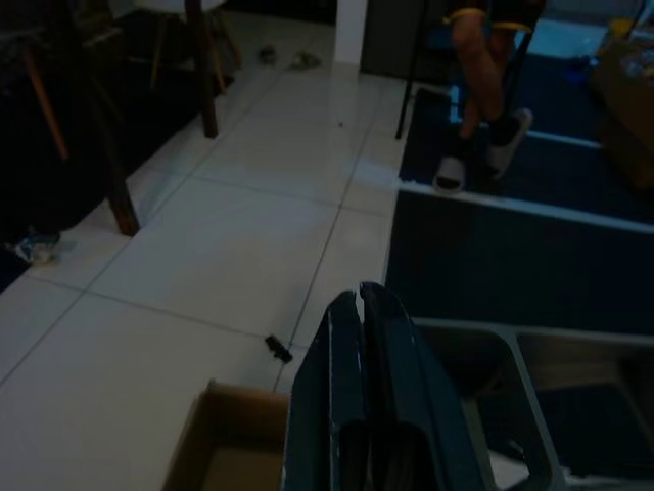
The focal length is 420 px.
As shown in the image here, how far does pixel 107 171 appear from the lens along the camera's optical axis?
3.216 ft

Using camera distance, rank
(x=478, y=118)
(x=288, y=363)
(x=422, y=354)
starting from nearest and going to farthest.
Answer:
1. (x=422, y=354)
2. (x=288, y=363)
3. (x=478, y=118)

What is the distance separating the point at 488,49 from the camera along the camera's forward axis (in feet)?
4.04

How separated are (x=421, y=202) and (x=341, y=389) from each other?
1286 mm

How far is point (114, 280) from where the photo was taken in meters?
1.01

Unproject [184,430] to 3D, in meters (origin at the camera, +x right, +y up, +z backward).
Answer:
(-0.205, -0.269, -0.594)

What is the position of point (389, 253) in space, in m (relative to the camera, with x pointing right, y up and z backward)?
(0.170, -0.029, -1.136)

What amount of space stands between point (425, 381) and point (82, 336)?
100.6 cm

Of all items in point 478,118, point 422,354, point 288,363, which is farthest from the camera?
point 478,118

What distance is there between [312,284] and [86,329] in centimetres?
51.5

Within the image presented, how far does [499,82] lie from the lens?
1.23m

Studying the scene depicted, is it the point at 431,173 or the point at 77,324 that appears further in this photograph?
the point at 431,173

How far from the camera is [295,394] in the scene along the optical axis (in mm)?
78

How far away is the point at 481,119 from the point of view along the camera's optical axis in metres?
1.35

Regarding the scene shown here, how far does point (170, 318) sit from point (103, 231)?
0.37 metres

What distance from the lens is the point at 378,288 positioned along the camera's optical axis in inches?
4.11

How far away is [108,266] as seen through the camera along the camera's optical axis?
1036mm

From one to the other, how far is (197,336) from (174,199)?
49.5 cm

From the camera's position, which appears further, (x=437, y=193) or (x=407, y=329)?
(x=437, y=193)

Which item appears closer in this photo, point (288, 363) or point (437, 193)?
point (288, 363)

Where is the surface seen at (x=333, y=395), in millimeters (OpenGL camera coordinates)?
(1, -25, -69)

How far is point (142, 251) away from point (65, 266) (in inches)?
7.09

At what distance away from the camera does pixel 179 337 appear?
908 mm
